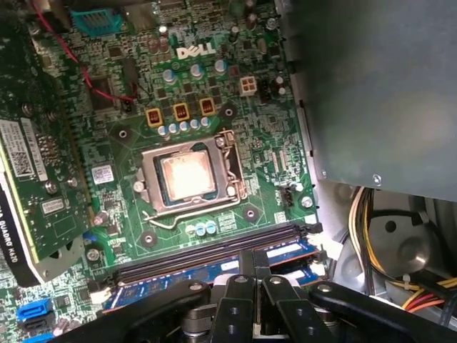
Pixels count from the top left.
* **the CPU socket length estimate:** 7.3 cm
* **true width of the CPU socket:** 5.1 cm
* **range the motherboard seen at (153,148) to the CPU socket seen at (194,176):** 3.5 cm
